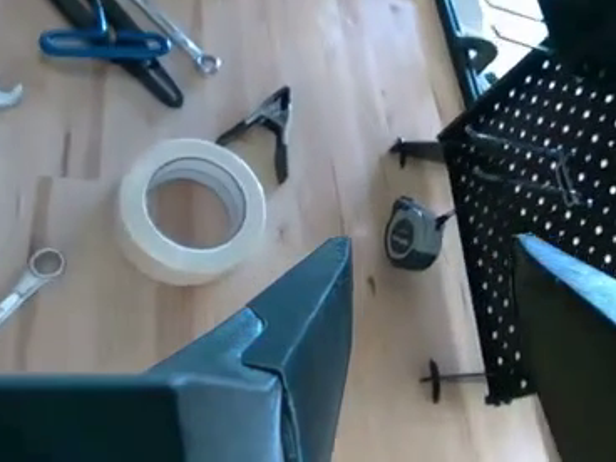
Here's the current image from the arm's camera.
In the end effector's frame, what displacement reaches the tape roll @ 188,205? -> left by 18.1 cm; down by 13.9 cm; forward by 32.8 cm
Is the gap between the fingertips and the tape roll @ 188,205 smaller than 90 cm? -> yep
